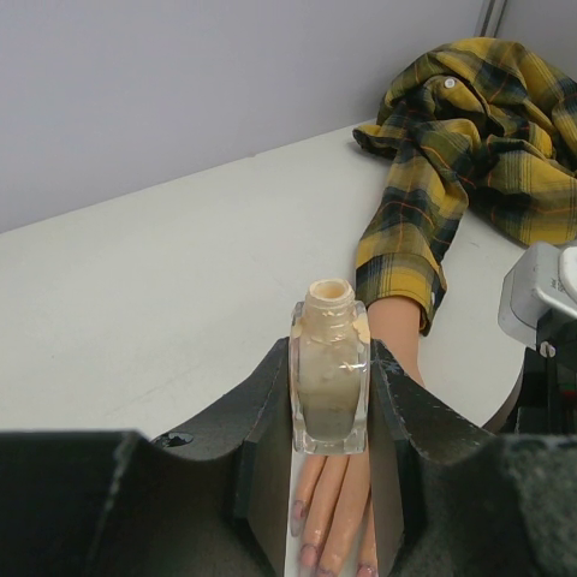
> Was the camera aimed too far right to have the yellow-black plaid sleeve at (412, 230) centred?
no
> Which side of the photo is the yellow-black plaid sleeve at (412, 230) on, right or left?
right
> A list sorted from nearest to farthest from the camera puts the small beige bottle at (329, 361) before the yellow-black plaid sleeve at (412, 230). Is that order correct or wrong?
correct
